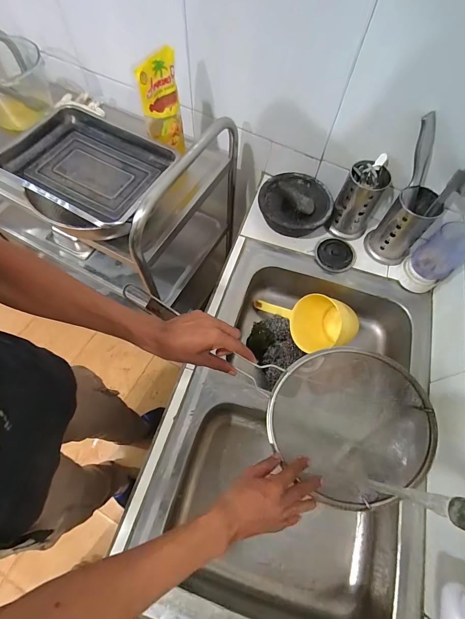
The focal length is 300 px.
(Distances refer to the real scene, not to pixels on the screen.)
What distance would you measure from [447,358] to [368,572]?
481 millimetres

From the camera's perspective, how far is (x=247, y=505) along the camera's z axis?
39.0 cm

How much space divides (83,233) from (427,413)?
2.435ft

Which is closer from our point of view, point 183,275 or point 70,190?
point 70,190

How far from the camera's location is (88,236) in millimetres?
685

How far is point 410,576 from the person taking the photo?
1.714ft

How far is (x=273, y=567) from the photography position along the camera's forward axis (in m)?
0.613

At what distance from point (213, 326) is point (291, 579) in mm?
567

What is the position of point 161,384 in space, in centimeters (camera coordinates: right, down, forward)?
(-30.5, 32.2, 128.8)

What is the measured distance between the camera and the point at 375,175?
0.675 meters

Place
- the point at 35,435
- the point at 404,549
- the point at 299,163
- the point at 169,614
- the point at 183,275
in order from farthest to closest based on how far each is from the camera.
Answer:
the point at 183,275, the point at 299,163, the point at 404,549, the point at 169,614, the point at 35,435

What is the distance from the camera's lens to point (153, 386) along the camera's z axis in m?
1.293

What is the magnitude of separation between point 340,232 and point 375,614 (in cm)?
81.5

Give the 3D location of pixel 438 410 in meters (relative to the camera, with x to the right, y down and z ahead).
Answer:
(0.392, 0.193, 0.573)

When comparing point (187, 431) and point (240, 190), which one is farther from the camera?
point (240, 190)

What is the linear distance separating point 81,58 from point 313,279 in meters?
0.997

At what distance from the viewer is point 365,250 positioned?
0.785 meters

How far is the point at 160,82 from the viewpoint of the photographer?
2.105 ft

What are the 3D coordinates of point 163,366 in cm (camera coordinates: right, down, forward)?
(-29.8, 24.5, 130.5)

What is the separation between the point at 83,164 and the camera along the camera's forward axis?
0.713 meters

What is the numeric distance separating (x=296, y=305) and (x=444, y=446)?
1.360ft

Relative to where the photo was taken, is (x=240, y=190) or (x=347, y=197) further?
(x=240, y=190)

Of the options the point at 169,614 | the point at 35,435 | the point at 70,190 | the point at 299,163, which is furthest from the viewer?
the point at 299,163
